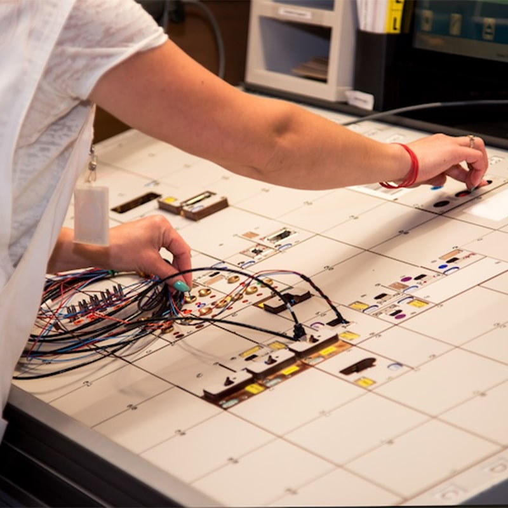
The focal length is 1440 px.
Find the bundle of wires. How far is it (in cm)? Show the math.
Position in the image: (126, 317)
Endpoints: (32, 332), (317, 286)
Apparent span = √((317 − 32)² + (332 − 286)²) = 289 px
Actual span ≈ 41.4 cm
Distance = focal length × actual span ÷ apparent span = 1440 × 41.4 ÷ 289 = 206.3 cm
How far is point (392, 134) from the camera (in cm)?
255.6
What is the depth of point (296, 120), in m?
1.896
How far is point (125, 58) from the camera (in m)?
1.721
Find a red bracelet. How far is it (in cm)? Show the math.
Position in the image: (411, 173)
Endpoints: (397, 188), (414, 153)
Apparent span = √((414 − 397)² + (188 − 153)²) = 39 px
Actual span ≈ 5.6 cm
Distance = focal length × actual span ÷ apparent span = 1440 × 5.6 ÷ 39 = 206.8 cm
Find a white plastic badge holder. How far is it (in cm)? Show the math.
Position in the image: (91, 214)
Endpoints: (89, 183), (93, 244)
Apparent span = √((93 − 89)² + (244 − 183)²) = 61 px
Actual span ≈ 8.5 cm
Distance = focal length × actual span ÷ apparent span = 1440 × 8.5 ÷ 61 = 200.7 cm
